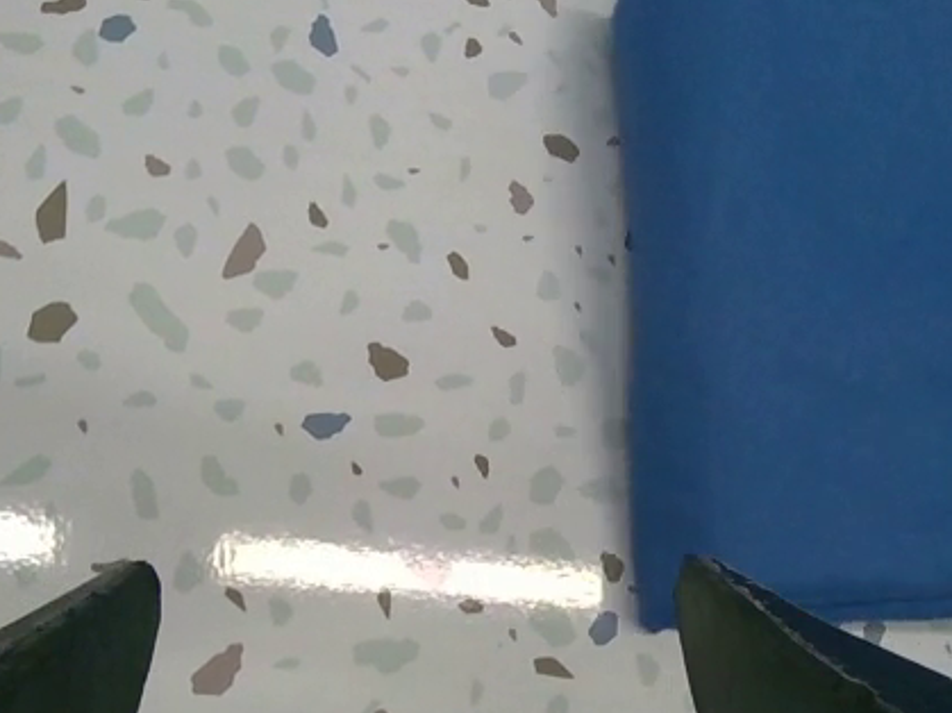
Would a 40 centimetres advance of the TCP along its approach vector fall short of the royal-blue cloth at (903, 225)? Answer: No
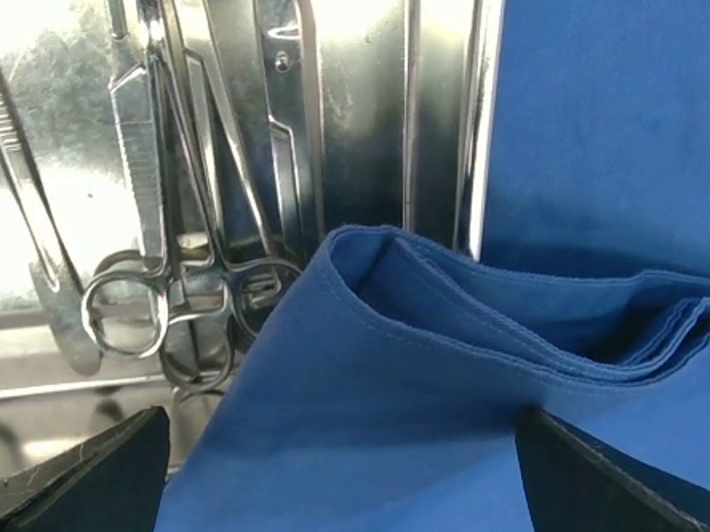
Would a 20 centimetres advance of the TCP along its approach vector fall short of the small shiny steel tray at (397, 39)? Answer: No
